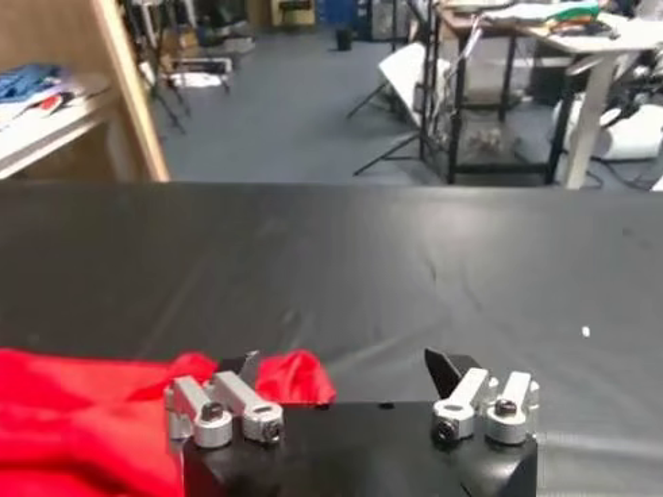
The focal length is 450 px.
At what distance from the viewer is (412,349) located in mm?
349

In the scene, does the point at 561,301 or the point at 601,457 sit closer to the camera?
the point at 601,457

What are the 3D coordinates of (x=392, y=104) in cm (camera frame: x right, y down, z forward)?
(45.5, -107.9, 336.0)

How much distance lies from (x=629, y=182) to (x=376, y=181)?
124.4 centimetres

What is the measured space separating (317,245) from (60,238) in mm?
312

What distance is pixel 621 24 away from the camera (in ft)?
4.32

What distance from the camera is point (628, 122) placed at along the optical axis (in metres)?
2.31

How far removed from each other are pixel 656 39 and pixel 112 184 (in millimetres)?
1370

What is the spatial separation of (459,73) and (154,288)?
6.124ft

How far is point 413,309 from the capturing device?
0.39m

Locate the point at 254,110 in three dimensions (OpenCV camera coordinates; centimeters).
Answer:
(-61.9, -111.0, 356.9)

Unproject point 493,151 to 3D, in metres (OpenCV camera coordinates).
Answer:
(0.935, -0.557, 2.586)

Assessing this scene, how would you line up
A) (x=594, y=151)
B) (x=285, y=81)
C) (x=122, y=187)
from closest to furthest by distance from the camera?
(x=122, y=187) → (x=594, y=151) → (x=285, y=81)

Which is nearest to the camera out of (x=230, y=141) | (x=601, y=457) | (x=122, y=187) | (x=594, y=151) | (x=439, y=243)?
(x=601, y=457)

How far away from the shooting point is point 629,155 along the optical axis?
2396 millimetres

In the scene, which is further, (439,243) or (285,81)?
(285,81)

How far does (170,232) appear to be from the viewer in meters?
0.52

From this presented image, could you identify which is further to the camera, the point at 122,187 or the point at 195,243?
the point at 122,187

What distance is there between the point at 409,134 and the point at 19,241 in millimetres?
2688

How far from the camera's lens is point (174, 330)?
1.254ft

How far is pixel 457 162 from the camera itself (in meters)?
2.44

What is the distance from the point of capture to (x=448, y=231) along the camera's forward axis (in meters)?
0.48
